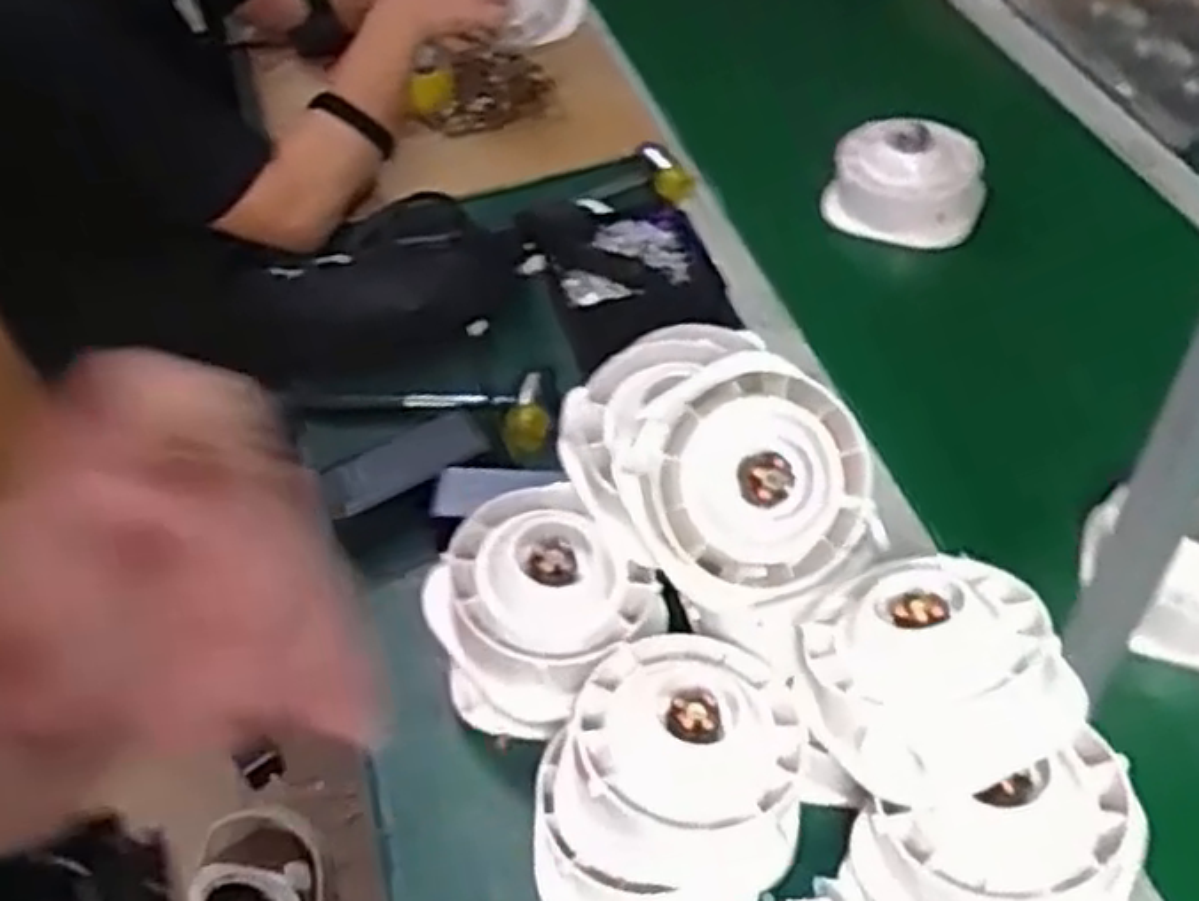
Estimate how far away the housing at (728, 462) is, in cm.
69.3
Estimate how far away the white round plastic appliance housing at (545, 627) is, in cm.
76.3
